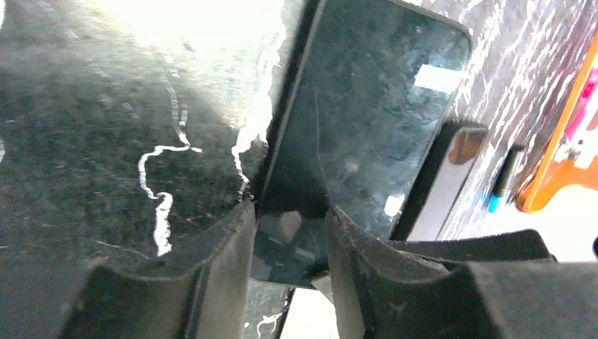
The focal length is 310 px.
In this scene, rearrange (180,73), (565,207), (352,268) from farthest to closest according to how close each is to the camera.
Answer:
(565,207) > (180,73) > (352,268)

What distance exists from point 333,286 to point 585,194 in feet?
2.45

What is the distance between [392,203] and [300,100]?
74 mm

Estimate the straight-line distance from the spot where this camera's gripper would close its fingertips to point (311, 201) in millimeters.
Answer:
12

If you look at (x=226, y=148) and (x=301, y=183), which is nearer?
(x=226, y=148)

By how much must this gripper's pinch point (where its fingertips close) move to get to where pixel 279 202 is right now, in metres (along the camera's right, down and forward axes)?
(-0.004, -0.003, 0.000)

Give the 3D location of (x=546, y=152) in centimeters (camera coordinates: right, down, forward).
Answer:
(37.0, -3.0, 44.1)

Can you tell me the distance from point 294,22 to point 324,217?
9.3cm

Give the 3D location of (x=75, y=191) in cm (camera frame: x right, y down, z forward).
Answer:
(-7.2, 0.6, 9.9)

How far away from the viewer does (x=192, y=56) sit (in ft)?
0.34

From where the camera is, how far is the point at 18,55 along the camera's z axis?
7.7 centimetres

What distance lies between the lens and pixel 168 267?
7.1cm

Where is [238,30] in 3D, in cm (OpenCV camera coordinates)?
(-2.0, -5.1, 10.8)

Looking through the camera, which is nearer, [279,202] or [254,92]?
[254,92]

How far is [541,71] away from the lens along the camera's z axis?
324mm

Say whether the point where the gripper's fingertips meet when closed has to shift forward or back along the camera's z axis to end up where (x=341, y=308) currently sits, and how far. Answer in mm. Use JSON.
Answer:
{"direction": "back", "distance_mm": 51}

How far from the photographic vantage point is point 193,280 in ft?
0.20

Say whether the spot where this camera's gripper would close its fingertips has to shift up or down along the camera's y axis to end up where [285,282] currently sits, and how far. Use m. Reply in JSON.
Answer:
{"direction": "down", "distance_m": 0.043}

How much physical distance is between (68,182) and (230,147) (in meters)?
0.06

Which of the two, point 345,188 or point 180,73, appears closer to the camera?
point 180,73

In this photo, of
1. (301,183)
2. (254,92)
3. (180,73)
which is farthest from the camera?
(301,183)

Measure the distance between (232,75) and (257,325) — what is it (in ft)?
0.55

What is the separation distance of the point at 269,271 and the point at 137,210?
0.08 metres

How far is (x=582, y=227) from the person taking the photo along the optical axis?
60.7 centimetres

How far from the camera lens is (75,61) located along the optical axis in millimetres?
84

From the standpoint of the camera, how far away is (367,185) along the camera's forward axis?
0.511 ft

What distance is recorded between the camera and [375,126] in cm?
14.7
